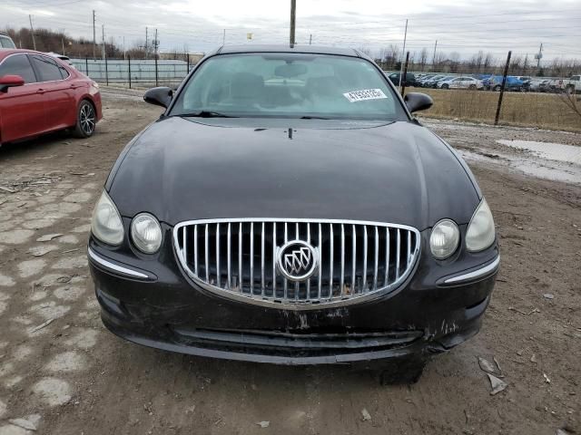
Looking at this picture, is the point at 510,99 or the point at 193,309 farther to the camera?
the point at 510,99

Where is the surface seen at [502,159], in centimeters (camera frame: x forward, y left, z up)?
(802, -342, 93)

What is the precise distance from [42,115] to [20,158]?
71cm

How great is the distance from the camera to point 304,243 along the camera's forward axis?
1.93m

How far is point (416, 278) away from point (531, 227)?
3.24m

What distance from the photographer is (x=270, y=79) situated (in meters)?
3.63

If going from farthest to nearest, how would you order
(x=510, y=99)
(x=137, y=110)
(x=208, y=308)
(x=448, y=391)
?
(x=510, y=99) → (x=137, y=110) → (x=448, y=391) → (x=208, y=308)

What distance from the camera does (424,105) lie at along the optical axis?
4055 mm

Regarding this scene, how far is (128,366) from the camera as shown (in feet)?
8.18

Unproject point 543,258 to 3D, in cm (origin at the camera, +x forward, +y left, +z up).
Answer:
(399, -203, -33)

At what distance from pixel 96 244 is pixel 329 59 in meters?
2.48

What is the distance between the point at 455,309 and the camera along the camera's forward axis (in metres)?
2.09

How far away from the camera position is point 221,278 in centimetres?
198

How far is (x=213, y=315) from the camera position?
2006 millimetres

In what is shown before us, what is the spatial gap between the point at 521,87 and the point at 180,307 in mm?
57358

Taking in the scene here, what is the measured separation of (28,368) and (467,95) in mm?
23722

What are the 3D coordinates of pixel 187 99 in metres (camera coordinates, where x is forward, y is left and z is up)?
(3.53, 0.73, 0.84)

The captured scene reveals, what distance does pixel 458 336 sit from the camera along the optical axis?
85.5 inches

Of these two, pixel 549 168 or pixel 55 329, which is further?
pixel 549 168

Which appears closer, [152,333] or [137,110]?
[152,333]

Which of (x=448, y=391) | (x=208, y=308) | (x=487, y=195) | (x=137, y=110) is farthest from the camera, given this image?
(x=137, y=110)

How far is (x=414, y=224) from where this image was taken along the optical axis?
6.67 feet

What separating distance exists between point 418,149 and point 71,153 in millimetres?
6331
